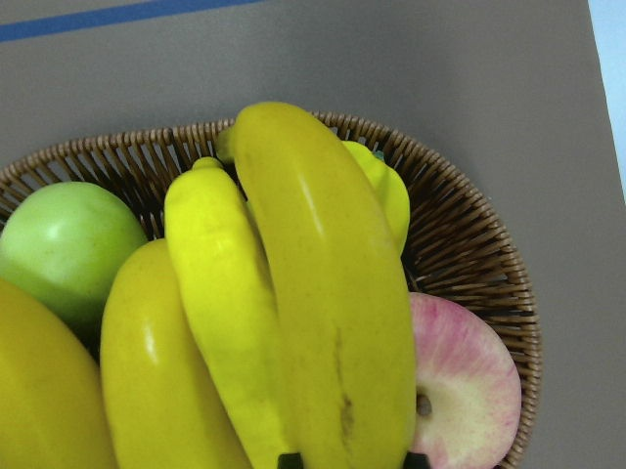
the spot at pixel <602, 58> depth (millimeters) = 271
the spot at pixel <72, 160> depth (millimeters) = 232
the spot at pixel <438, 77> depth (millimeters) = 271
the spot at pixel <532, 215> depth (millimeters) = 268
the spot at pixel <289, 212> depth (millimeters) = 113
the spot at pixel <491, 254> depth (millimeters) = 236
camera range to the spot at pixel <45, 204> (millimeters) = 197
